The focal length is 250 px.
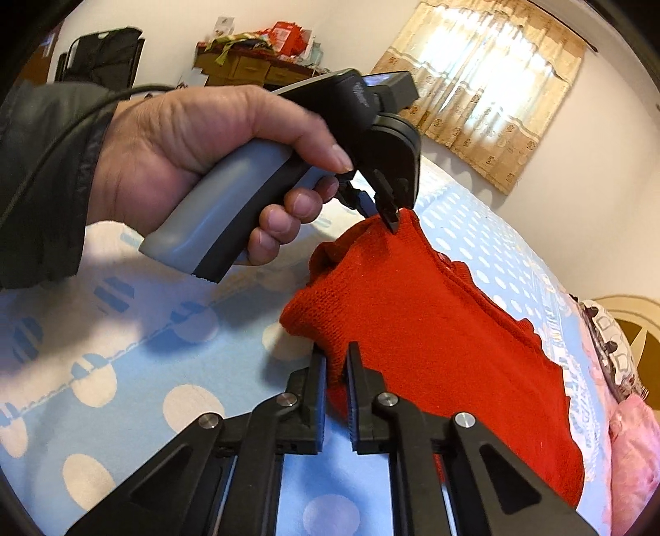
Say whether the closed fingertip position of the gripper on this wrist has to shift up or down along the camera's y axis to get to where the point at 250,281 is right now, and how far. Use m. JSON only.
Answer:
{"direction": "up", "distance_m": 0.039}

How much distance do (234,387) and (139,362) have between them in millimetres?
55

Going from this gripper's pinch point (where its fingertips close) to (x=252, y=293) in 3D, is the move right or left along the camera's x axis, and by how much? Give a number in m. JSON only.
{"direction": "left", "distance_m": 0.056}

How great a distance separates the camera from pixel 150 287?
132mm

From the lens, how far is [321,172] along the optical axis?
140 millimetres

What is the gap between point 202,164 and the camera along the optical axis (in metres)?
0.090

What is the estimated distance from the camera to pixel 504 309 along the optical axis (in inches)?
13.15

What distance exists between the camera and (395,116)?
0.120 m

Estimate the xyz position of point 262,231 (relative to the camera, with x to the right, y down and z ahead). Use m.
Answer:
(-0.034, -0.026, 0.120)

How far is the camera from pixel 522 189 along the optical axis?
59.47 inches

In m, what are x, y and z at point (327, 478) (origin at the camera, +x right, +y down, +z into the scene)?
(-0.003, 0.099, 0.102)

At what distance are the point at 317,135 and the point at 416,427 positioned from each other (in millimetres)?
122

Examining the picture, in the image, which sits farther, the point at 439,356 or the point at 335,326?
the point at 439,356

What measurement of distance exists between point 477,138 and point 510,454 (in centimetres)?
216.6

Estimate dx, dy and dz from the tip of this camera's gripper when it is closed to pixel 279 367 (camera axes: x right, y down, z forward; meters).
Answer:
(-0.032, 0.012, 0.011)

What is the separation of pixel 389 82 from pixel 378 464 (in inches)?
9.25

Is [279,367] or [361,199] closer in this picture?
[279,367]

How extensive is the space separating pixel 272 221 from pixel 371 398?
0.090 meters

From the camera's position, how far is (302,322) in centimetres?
11.5

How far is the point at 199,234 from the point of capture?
0.301 ft

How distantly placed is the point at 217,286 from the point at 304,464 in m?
0.123

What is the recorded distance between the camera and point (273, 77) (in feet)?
4.480

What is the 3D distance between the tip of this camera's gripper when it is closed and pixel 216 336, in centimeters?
6.9

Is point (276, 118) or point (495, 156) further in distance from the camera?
point (495, 156)

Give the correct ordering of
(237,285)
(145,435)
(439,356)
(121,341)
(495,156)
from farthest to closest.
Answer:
(495,156) → (439,356) → (237,285) → (121,341) → (145,435)

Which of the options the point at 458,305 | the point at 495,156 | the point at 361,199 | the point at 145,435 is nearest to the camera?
the point at 145,435

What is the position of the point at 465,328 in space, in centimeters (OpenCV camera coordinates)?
(13.9, 4.6, 23.6)
